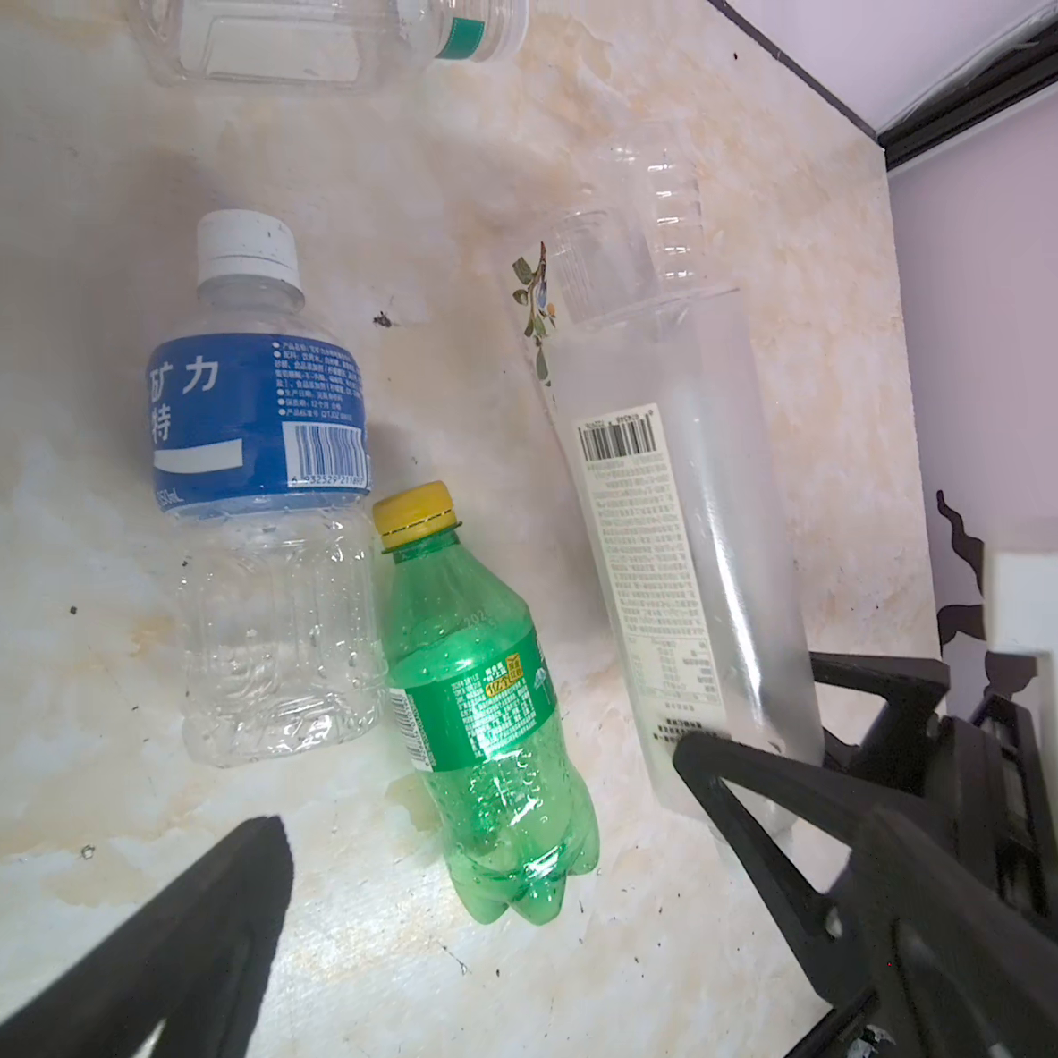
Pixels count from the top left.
Q: Can you tell me if the green bottle is right or left of the cap near [244, 240] in this shot?
A: Right.
Q: Is a finger opening of 8 centimetres too small for the green bottle?
A: No.
Q: With respect to the image's vertical axis, is the green bottle displaced down or up from the cap near [244, 240]?
A: Down.
